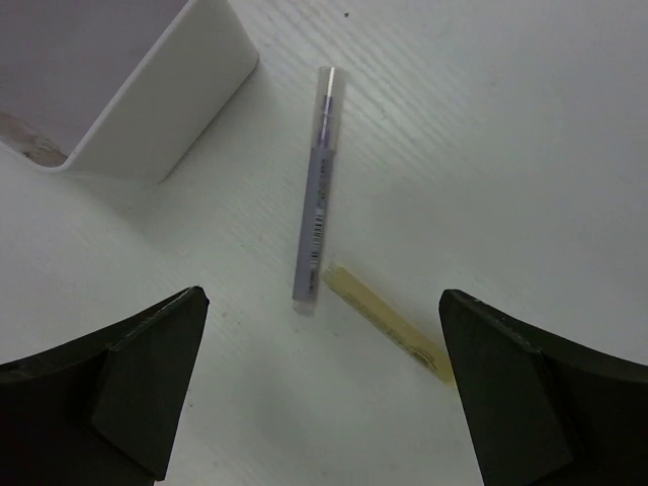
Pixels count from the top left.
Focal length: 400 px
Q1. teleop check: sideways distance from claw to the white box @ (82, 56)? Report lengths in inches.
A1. left by 4.9 in

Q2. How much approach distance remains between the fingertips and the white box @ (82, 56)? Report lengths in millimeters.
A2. 123 mm

